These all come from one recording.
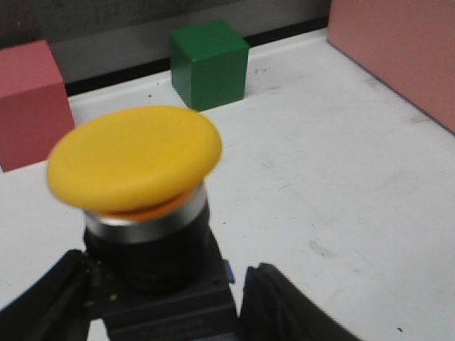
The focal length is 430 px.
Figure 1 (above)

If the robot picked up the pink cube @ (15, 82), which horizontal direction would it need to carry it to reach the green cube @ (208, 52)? right
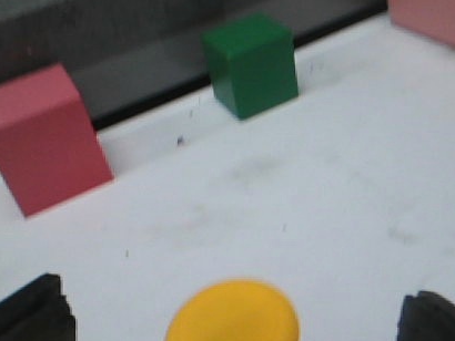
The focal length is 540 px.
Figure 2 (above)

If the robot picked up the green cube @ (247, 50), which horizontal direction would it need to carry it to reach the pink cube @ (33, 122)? left
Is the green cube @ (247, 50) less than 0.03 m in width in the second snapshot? no
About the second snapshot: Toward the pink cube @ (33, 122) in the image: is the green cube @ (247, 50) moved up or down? down
